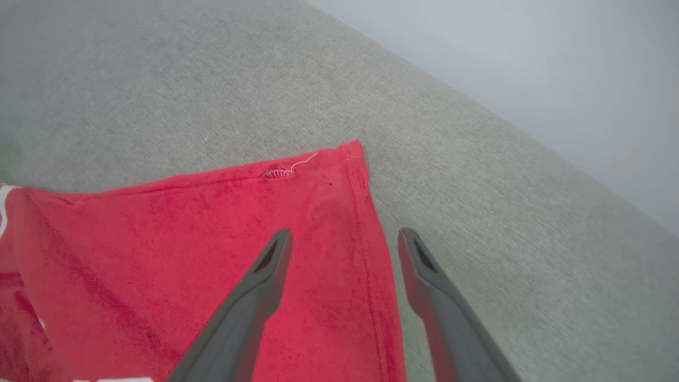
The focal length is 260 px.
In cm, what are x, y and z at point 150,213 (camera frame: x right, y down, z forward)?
(-13.7, 1.6, 18.6)

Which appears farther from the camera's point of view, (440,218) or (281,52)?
(281,52)

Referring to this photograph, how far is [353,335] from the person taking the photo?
0.163 metres

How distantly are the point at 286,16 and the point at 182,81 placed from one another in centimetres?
14.0

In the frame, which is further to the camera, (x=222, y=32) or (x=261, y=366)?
(x=222, y=32)

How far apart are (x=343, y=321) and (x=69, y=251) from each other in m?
0.194

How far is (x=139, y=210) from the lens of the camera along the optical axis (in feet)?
0.612

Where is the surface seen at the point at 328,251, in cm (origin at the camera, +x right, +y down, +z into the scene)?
(-0.8, 4.2, 18.0)

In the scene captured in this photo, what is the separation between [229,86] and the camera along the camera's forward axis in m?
0.245

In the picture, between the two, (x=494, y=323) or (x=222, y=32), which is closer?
(x=494, y=323)

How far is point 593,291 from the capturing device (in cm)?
19.0

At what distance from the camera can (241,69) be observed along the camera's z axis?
25.4 cm

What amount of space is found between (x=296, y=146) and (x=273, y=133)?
2.4cm

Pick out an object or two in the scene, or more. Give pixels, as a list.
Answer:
- pale wall (530, 64)

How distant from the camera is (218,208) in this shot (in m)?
0.189

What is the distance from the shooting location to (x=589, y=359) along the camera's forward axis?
6.72 inches

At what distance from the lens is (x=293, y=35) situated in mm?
281

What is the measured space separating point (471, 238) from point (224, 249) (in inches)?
7.12
